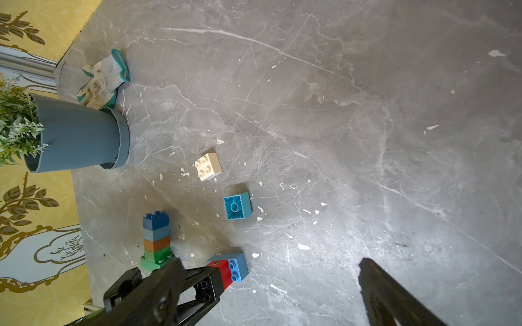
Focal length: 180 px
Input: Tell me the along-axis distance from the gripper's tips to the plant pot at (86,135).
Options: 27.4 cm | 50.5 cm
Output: 27.4 cm
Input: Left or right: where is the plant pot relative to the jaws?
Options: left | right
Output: left
